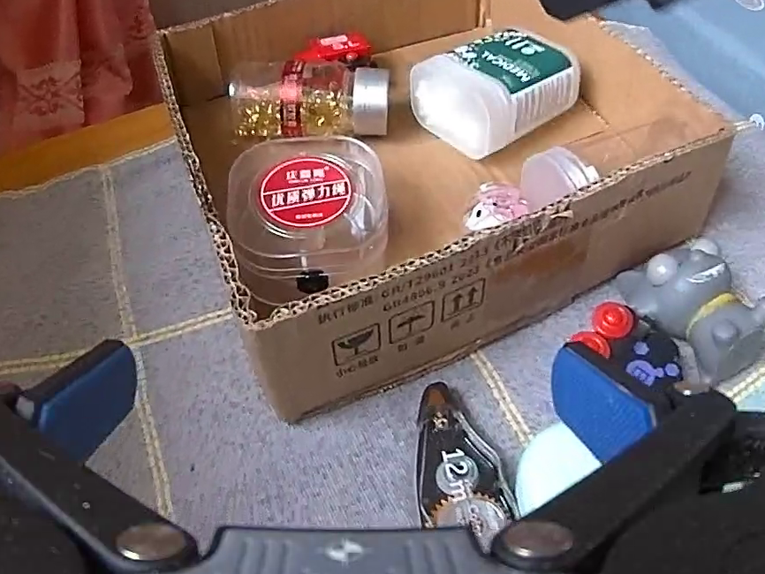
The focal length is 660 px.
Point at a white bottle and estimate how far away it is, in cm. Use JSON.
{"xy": [496, 86], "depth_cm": 35.0}
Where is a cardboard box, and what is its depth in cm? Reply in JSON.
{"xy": [447, 294], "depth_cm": 26.3}
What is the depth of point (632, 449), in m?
0.075
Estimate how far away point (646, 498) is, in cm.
6.4
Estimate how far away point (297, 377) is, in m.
0.257
